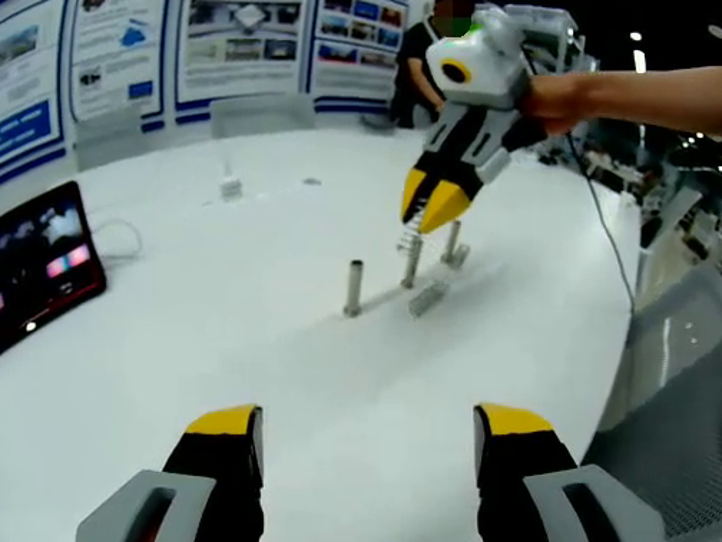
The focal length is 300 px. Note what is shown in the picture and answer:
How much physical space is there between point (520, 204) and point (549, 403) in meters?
0.560

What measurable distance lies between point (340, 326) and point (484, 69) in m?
0.251

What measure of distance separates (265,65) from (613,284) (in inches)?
90.65

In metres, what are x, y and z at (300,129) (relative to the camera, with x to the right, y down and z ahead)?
(-0.243, -0.561, 1.102)

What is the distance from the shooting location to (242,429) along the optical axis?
81 millimetres

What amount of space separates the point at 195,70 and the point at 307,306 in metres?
2.059

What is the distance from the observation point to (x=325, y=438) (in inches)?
7.33

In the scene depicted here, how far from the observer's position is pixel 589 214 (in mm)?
713

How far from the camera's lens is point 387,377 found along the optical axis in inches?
9.26

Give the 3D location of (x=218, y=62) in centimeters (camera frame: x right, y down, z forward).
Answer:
(-96.2, -139.5, 152.3)

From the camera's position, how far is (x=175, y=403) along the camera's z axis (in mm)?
185

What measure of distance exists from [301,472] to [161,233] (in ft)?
1.253

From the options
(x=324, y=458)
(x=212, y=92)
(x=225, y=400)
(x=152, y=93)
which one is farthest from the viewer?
(x=212, y=92)

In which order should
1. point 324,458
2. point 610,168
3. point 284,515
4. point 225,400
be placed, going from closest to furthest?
point 284,515, point 324,458, point 225,400, point 610,168

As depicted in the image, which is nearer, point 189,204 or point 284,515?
point 284,515

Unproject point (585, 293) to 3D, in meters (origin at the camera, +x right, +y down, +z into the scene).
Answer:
(0.333, 0.034, 0.363)

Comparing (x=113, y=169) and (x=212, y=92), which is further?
(x=212, y=92)

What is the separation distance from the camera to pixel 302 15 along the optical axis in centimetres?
162.6

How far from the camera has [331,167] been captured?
0.687 m

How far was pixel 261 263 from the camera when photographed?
13.61 inches

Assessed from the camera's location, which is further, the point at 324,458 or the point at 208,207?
the point at 208,207

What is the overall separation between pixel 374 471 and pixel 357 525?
41mm

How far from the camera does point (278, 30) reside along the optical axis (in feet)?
5.292
